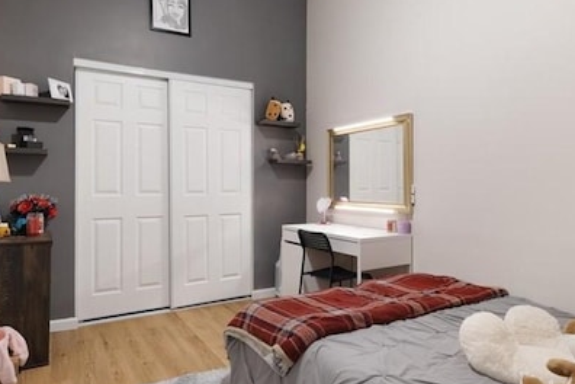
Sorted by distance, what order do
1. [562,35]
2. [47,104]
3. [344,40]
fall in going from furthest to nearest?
[344,40]
[47,104]
[562,35]

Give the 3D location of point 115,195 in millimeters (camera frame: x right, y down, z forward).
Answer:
(-1369, 31, 3402)

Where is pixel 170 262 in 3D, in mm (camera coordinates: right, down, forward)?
(-996, 605, 3617)

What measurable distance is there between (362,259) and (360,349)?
1.33m

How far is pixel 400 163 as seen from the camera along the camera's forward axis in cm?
314

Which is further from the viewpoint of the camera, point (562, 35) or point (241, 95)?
point (241, 95)

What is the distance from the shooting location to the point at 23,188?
3083 millimetres

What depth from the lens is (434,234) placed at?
286cm

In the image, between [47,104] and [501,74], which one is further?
[47,104]

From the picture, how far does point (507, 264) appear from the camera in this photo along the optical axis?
2.37 meters

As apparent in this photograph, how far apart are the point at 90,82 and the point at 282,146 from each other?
174 cm

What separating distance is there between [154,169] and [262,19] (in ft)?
5.77

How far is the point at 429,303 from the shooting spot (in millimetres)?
2008

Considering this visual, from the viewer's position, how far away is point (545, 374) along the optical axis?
1.23m

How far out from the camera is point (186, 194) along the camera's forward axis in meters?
3.67

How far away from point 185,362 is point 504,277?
6.57 feet

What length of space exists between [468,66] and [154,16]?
8.24ft

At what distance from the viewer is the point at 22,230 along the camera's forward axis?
279 cm

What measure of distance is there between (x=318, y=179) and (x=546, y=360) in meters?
2.92

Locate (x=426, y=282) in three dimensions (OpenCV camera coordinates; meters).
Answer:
(0.80, 0.52, 2.37)

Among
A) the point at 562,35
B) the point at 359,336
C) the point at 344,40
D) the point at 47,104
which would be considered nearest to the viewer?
the point at 359,336

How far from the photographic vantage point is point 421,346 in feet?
5.21

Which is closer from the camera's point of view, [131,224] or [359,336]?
[359,336]
